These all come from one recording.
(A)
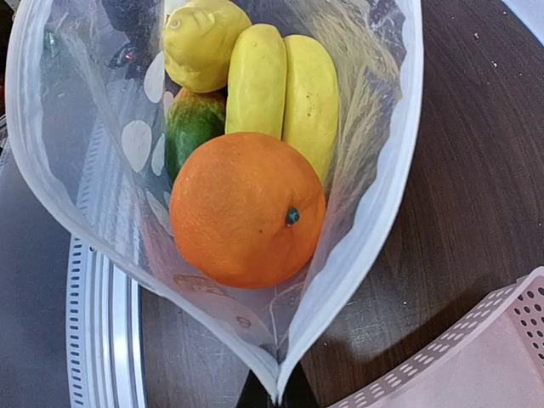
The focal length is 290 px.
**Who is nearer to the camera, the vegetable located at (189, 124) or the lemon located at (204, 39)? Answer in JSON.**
{"estimate": "lemon"}

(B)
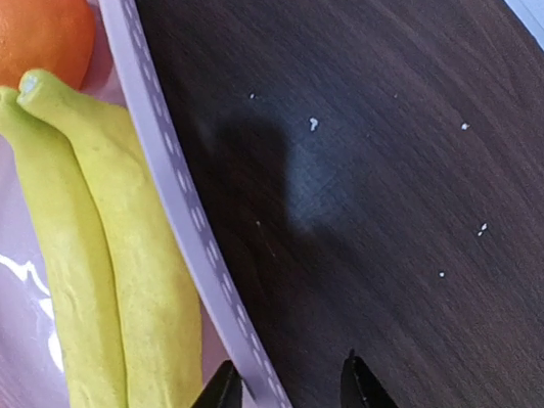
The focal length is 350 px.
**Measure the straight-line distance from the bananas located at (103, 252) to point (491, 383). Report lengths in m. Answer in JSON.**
{"estimate_m": 0.241}

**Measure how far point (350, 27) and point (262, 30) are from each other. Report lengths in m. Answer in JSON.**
{"estimate_m": 0.046}

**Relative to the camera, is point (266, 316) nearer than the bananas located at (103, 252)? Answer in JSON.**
{"estimate": false}

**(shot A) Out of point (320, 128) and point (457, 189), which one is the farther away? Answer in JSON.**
{"estimate": "point (457, 189)"}

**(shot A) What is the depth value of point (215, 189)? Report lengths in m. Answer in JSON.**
{"estimate_m": 0.110}

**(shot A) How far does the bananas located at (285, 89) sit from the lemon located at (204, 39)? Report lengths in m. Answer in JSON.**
{"estimate_m": 0.060}

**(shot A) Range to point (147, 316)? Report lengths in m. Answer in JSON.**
{"estimate_m": 0.277}

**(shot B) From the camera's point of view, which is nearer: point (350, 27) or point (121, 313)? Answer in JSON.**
{"estimate": "point (121, 313)"}

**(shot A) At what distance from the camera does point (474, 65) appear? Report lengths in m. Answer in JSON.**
{"estimate_m": 0.324}

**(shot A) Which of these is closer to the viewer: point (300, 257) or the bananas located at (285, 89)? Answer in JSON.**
{"estimate": "point (300, 257)"}

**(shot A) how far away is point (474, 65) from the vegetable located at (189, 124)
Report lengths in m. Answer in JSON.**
{"estimate_m": 0.411}

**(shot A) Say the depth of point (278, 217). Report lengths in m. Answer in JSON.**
{"estimate_m": 0.112}

